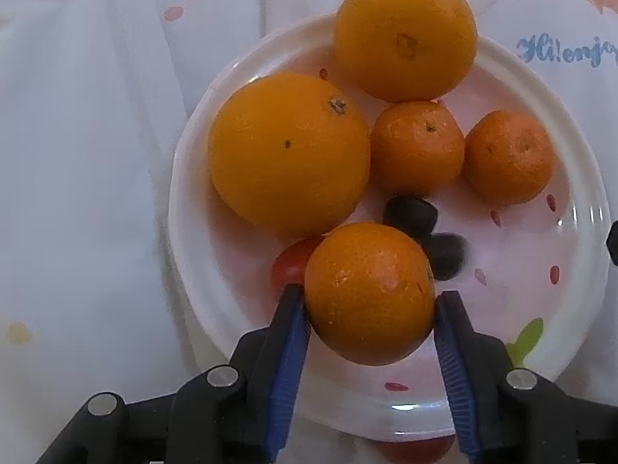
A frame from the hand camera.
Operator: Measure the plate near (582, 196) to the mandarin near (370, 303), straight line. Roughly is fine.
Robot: 5 inches
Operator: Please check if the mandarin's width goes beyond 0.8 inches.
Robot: yes
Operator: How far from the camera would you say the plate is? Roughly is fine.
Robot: 7 inches
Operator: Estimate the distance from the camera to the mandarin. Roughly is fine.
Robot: 4 inches
